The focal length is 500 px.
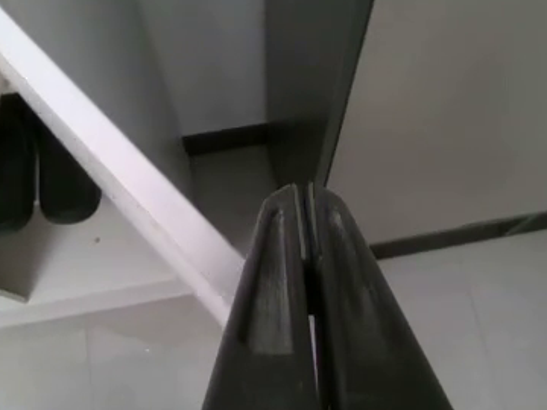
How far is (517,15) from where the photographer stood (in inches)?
13.13

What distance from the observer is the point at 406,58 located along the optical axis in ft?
1.129

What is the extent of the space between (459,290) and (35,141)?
0.840m

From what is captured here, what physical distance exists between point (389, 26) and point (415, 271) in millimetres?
808

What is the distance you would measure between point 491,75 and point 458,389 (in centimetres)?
77.2

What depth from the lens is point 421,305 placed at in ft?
3.322

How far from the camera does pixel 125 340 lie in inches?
38.69

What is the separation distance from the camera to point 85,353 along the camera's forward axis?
976 millimetres

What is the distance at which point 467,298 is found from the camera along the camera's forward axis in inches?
40.16

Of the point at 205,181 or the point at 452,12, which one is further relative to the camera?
the point at 205,181

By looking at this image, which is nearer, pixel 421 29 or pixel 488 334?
pixel 421 29

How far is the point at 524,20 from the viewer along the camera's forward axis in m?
0.341

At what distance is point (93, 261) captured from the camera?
893 mm

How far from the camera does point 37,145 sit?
0.668 meters

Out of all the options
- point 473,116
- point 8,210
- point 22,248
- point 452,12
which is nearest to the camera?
point 452,12

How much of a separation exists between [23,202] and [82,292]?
0.289 meters

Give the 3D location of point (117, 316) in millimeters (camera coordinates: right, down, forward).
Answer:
(-317, 226, 983)

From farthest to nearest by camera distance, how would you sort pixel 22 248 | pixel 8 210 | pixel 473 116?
pixel 22 248 → pixel 8 210 → pixel 473 116

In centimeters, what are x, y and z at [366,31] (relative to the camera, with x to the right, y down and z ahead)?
(5.7, -10.7, 30.8)

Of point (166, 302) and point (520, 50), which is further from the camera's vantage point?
point (166, 302)

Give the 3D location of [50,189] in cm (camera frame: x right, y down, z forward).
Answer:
(-29.3, -2.1, 64.2)

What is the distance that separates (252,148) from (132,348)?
51.1 centimetres

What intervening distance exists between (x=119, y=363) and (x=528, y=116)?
84.6 cm
